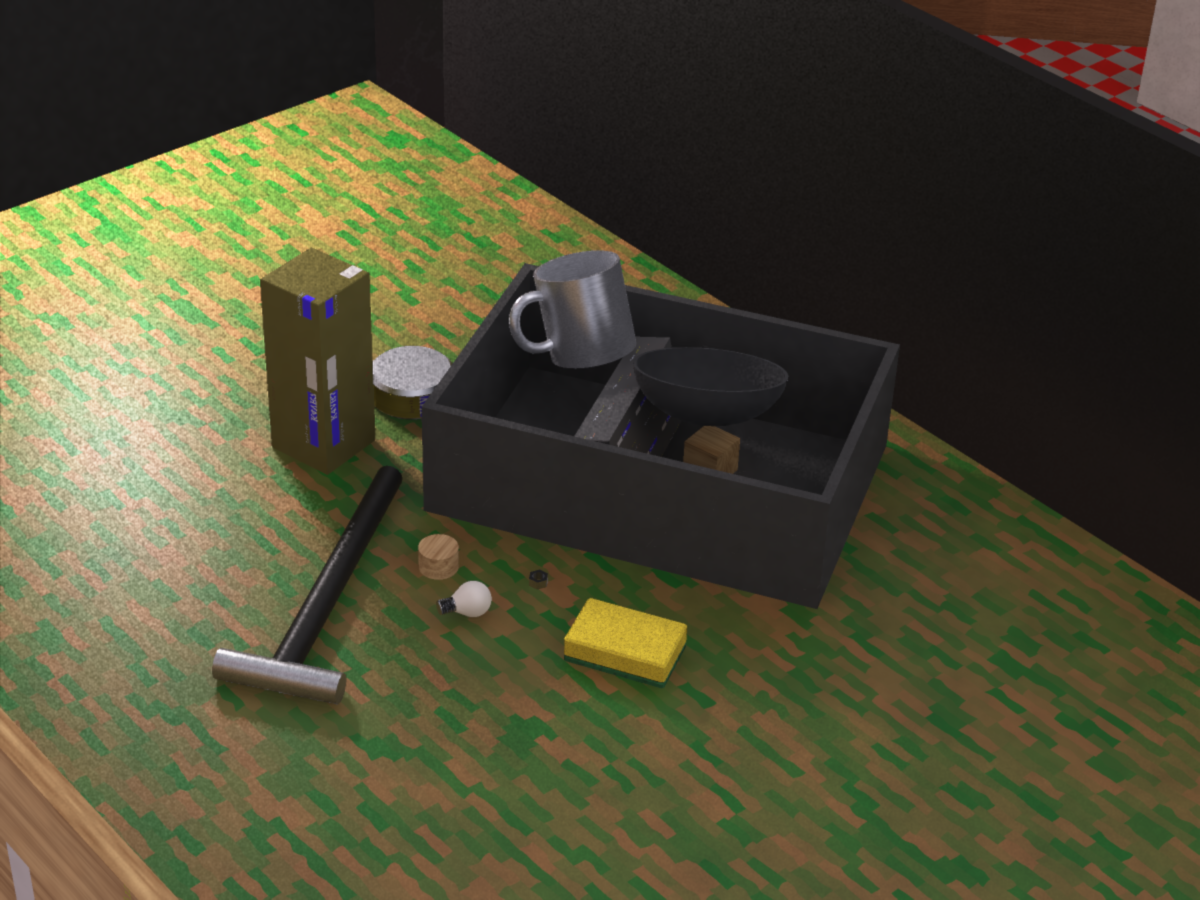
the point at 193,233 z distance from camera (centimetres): 248
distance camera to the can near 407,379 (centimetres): 221
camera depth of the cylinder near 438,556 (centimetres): 201
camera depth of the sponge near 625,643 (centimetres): 192
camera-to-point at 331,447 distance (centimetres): 213
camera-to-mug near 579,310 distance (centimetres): 211
